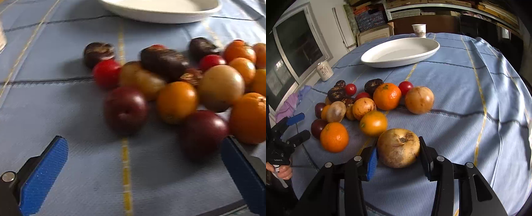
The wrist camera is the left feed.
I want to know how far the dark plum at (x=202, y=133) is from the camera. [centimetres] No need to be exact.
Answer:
12 cm
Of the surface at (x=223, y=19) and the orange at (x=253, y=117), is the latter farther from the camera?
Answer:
Nope
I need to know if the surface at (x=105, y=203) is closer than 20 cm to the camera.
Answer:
Yep
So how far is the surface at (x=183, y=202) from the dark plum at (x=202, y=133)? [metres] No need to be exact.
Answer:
0.05 m
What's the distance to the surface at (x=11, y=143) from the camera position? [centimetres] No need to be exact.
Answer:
15 cm
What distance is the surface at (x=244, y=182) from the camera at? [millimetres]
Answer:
75 mm
